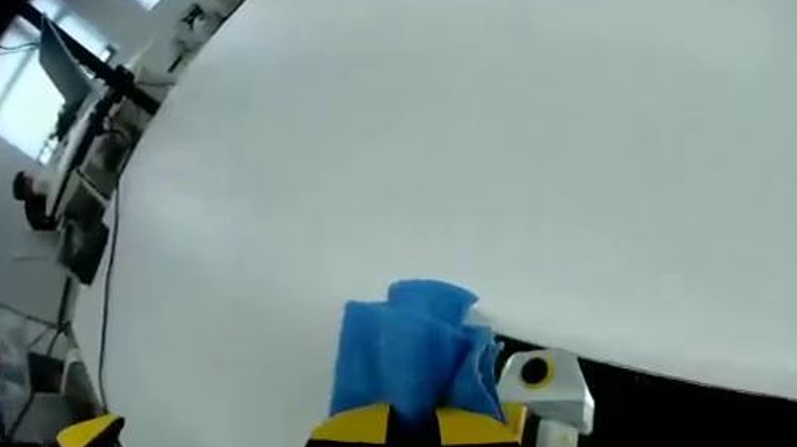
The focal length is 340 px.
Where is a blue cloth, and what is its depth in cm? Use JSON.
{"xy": [411, 356], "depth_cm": 10.7}
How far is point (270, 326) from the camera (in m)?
0.182
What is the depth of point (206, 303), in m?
0.212
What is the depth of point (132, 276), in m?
0.282
